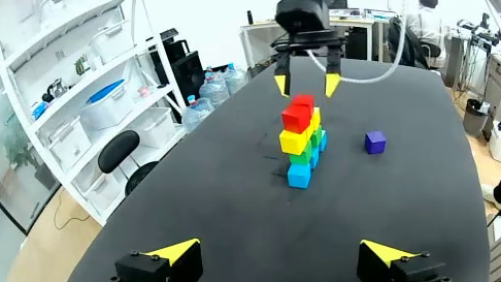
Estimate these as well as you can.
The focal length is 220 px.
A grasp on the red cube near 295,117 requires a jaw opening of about four centimetres.
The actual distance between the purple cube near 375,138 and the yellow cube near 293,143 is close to seventeen centimetres.
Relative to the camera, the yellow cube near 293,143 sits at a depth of thirty-one centimetres.
